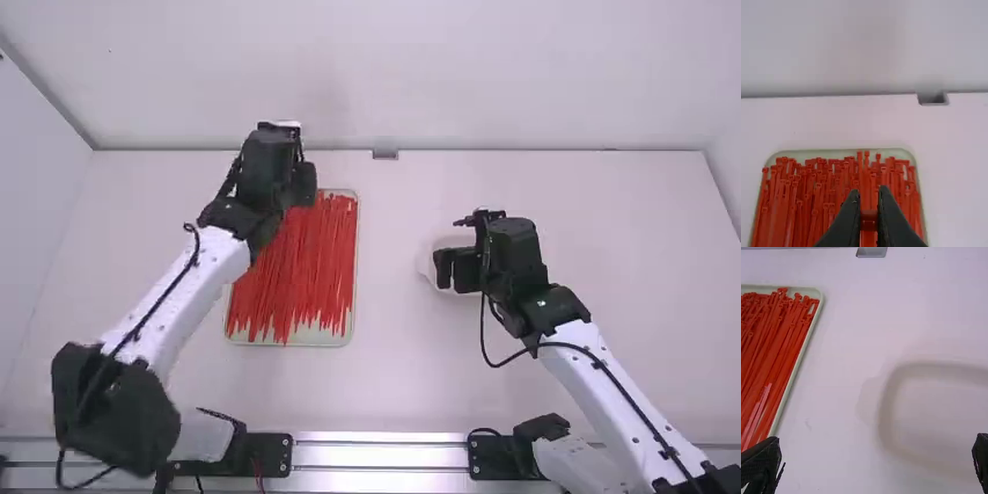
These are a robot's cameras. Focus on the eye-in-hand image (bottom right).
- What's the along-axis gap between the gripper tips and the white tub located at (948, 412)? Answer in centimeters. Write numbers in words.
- Fifteen centimetres
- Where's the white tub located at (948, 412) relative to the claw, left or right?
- Right
